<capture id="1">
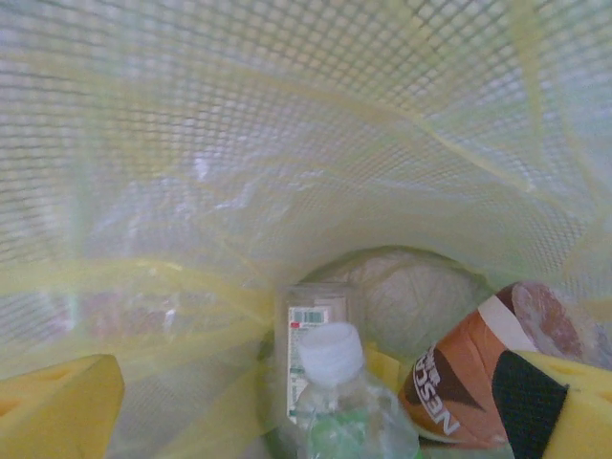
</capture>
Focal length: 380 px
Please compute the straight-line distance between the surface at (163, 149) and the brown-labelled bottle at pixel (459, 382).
About 6.4in.
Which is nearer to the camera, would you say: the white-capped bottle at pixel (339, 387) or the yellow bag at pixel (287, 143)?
The yellow bag.
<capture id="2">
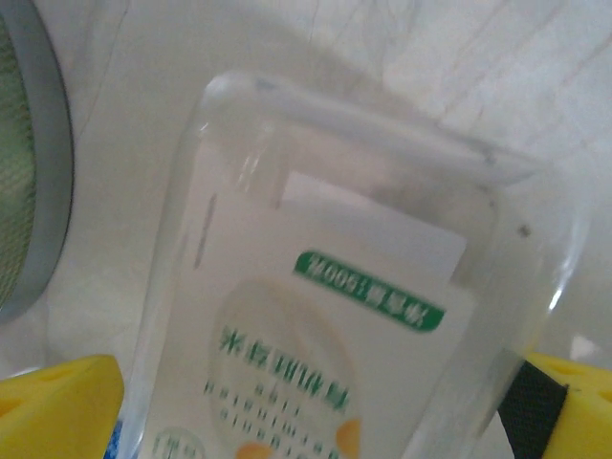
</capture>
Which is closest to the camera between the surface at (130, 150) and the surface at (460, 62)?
The surface at (460, 62).
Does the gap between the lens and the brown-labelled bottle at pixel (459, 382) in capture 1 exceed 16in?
No.
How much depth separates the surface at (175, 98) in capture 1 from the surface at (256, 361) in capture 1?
About 7.9in.
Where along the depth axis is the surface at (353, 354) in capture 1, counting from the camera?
About 7.3in.
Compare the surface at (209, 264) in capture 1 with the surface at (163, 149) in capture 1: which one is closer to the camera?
The surface at (163, 149) in capture 1.
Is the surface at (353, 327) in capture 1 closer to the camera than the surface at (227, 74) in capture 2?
No.
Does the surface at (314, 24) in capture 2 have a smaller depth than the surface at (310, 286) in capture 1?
Yes.
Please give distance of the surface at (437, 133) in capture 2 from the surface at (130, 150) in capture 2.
About 4.7in.
